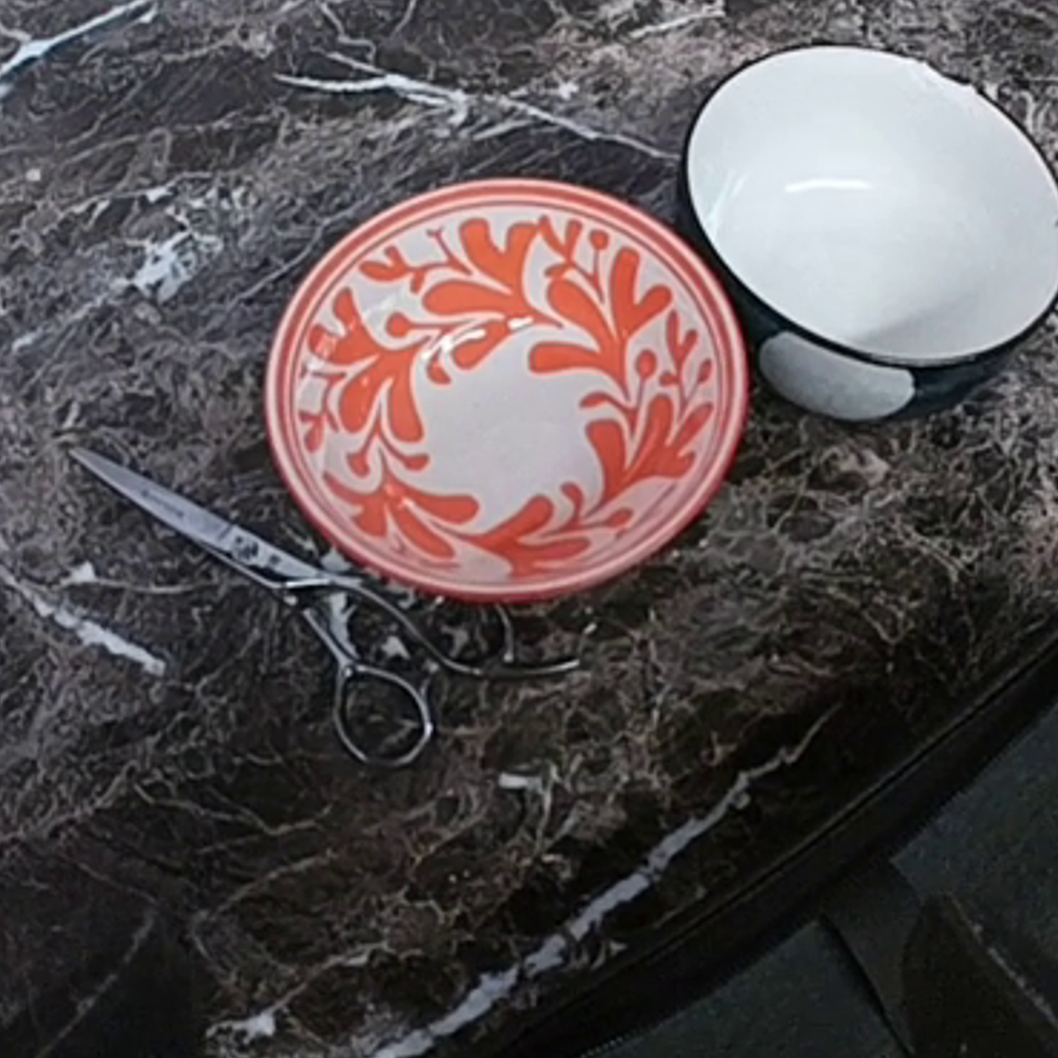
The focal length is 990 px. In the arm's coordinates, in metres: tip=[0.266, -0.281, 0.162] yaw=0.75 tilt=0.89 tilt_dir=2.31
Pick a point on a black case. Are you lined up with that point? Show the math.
Black case: at (1053, 890)
Going straight down, the gripper lands at: (550, 937)
Offset right in the picture ≈ 0.126 m
Offset up in the picture ≈ 0.000 m
Picture right, in the arm's axes = (cos(yaw), sin(yaw)) = (cos(0.75), sin(0.75)) = (0.732, 0.682)
Picture up, in the arm's axes = (-sin(yaw), cos(yaw)) = (-0.682, 0.732)
Move = offset right × picture right + offset up × picture up = 0.126 × (0.732, 0.682) + 0.000 × (-0.682, 0.732) = (0.092, 0.086) m
Target = tip + move = (0.266, -0.281) + (0.092, 0.086) = (0.358, -0.195) m
Distance to move = √(0.092² + 0.086²) = 0.126 m
Lined up (within 0.02 m)? 0.126 ≥ 0.02, so no
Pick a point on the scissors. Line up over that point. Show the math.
Scissors: at (319, 594)
Going straight down, the gripper lands at: (550, 937)
Offset right in the picture ≈ -0.062 m
Offset up in the picture ≈ 0.093 m
Picture right, in the arm's axes = (cos(yaw), sin(yaw)) = (cos(0.75), sin(0.75)) = (0.732, 0.682)
Picture up, in the arm's axes = (-sin(yaw), cos(yaw)) = (-0.682, 0.732)
Move = offset right × picture right + offset up × picture up = -0.062 × (0.732, 0.682) + 0.093 × (-0.682, 0.732) = (-0.109, 0.026) m
Target = tip + move = (0.266, -0.281) + (-0.109, 0.026) = (0.157, -0.255) m
Distance to move = √((-0.109)² + 0.026²) = 0.112 m
Lined up before moving (within 0.02 m)? 0.112 ≥ 0.02, so no
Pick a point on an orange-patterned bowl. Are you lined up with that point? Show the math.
Orange-patterned bowl: at (511, 394)
Going straight down, the gripper lands at: (550, 937)
Offset right in the picture ≈ -0.008 m
Offset up in the picture ≈ 0.147 m
Picture right, in the arm's axes = (cos(yaw), sin(yaw)) = (cos(0.75), sin(0.75)) = (0.732, 0.682)
Picture up, in the arm's axes = (-sin(yaw), cos(yaw)) = (-0.682, 0.732)
Move = offset right × picture right + offset up × picture up = -0.008 × (0.732, 0.682) + 0.147 × (-0.682, 0.732) = (-0.106, 0.102) m
Target = tip + move = (0.266, -0.281) + (-0.106, 0.102) = (0.160, -0.179) m
Distance to move = √((-0.106)² + 0.102²) = 0.147 m
Lined up (within 0.02 m)? 0.147 ≥ 0.02, so no
